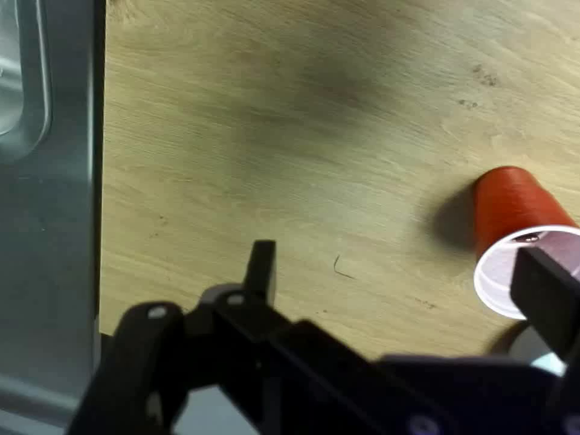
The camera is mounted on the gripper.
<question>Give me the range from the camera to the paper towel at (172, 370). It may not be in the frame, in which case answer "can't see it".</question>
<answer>can't see it</answer>
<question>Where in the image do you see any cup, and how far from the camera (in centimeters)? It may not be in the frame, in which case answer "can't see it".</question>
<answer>(513, 202), 36 centimeters</answer>
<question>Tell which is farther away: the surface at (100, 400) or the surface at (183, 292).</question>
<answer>The surface at (183, 292), I'd say.</answer>
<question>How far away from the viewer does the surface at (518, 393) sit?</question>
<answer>Somewhere near 9 centimeters.</answer>
